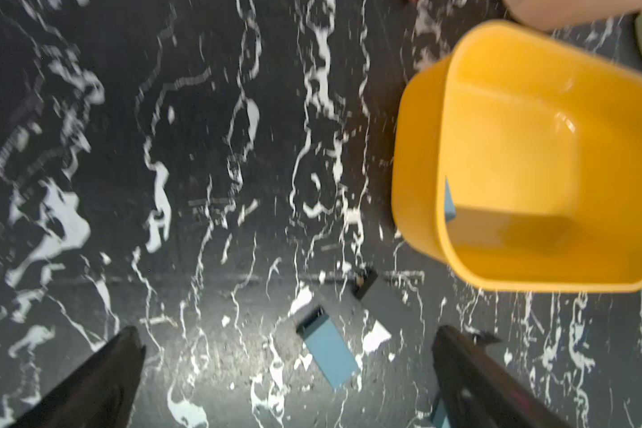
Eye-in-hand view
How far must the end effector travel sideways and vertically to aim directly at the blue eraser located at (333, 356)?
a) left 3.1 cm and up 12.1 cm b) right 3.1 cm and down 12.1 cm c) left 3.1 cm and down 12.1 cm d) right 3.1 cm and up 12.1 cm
b
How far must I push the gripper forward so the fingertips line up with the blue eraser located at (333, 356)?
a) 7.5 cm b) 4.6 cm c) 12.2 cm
a
